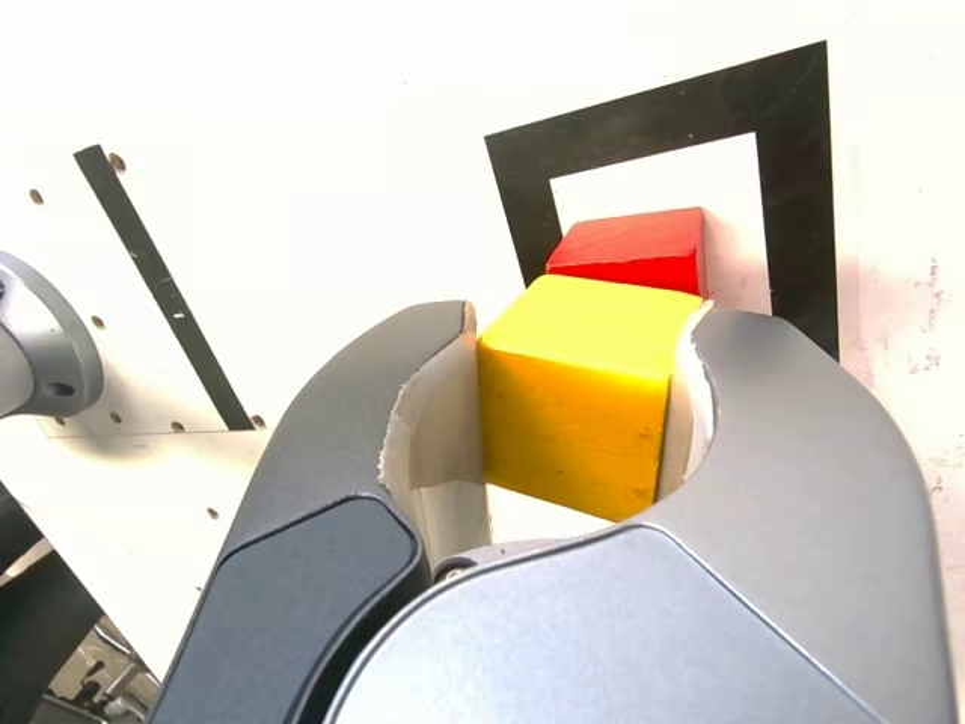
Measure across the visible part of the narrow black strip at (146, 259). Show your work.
True span ≈ 14.9 cm
Endpoints: (86, 149), (239, 428)
Span in pixels = √((239 - 86)² + (428 - 149)²) = 318 px
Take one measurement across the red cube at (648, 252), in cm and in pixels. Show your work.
True span ≈ 4.2 cm
Endpoints: (552, 252), (703, 252)
Span in pixels = 703 - 552 = 151 px
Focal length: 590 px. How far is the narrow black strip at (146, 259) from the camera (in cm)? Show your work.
Distance = focal length × true span / span in pixels = 590 × 14.9 / 318 = 27.6 cm
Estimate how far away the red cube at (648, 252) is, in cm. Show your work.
Distance = focal length × true span / span in pixels = 590 × 4.2 / 151 = 16.4 cm
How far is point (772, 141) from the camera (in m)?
0.165
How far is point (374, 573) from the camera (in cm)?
6.5
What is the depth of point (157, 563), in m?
0.434
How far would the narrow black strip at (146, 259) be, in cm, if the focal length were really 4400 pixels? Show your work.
Distance = focal length × true span / span in pixels = 4400 × 14.9 / 318 = 206.2 cm
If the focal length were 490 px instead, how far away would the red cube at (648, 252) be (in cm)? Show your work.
Distance = focal length × true span / span in pixels = 490 × 4.2 / 151 = 13.6 cm
